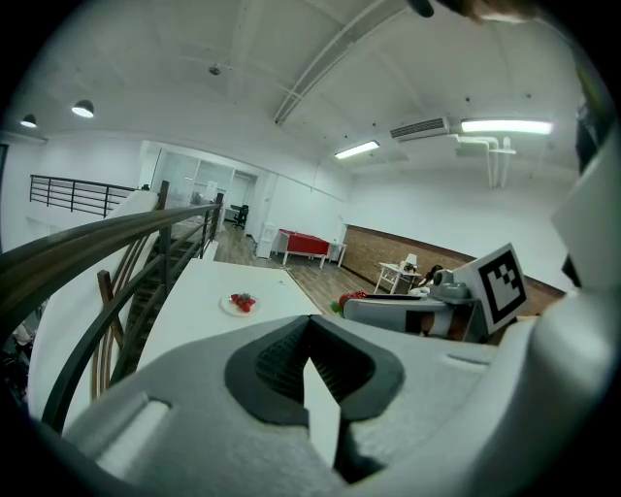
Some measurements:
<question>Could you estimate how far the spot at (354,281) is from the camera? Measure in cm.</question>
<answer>328.7</answer>
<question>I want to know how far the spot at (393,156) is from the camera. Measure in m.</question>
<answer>2.677</answer>
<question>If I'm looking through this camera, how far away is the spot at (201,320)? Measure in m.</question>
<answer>0.336</answer>
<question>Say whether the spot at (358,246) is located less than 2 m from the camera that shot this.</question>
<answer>No</answer>
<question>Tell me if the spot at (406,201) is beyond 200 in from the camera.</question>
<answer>No</answer>
